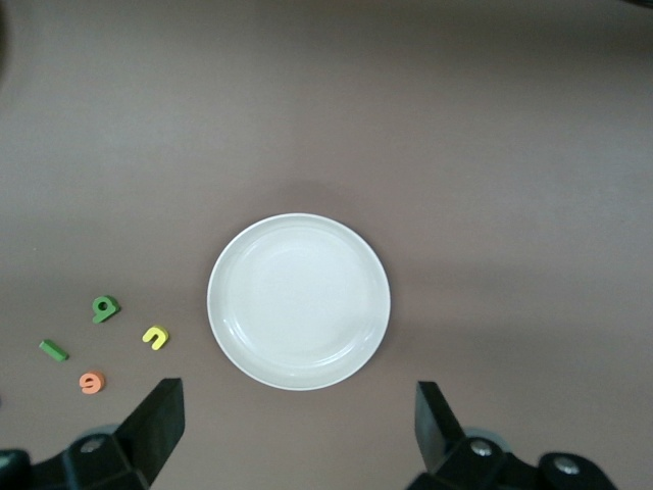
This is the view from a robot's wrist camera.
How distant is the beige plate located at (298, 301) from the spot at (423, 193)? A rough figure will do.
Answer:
185mm
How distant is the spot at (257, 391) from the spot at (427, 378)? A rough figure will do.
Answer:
201mm
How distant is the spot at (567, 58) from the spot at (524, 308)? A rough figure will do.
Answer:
274mm
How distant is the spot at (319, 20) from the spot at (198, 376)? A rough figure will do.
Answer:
423mm
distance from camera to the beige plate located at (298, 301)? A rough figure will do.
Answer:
449mm
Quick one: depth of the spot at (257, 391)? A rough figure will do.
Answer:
469mm
